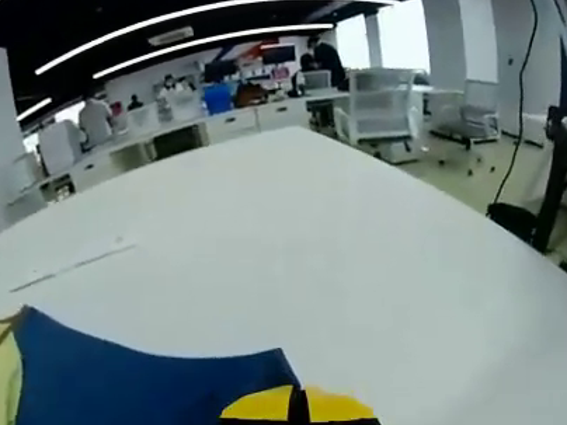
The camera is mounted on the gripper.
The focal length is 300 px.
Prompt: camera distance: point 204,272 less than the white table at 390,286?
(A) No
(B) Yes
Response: (A) No

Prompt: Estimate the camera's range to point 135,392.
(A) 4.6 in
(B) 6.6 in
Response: (B) 6.6 in

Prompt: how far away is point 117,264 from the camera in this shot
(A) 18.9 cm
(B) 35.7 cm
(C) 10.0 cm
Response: (B) 35.7 cm

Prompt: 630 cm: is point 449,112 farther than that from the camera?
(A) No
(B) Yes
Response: (A) No

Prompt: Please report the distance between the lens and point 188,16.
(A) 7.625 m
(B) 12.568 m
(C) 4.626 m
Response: (C) 4.626 m

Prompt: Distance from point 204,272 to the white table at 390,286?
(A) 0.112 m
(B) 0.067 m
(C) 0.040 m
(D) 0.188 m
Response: (D) 0.188 m

